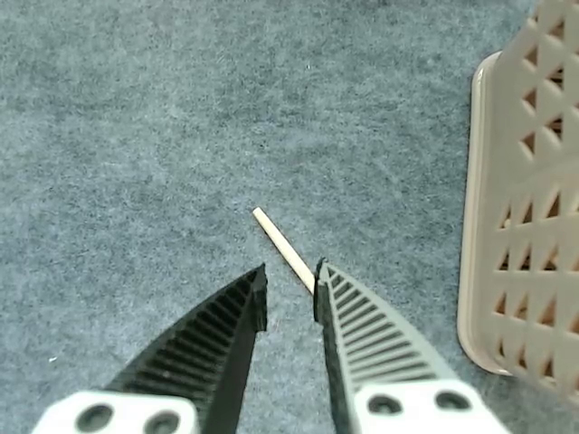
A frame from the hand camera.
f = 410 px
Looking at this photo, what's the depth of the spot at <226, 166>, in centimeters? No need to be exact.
19
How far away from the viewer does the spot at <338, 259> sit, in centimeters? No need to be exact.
18
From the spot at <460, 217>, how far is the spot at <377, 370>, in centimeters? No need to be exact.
12
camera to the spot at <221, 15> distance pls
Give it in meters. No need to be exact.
0.20
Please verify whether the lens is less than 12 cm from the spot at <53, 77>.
Nope.
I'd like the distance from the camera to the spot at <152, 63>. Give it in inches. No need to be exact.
8
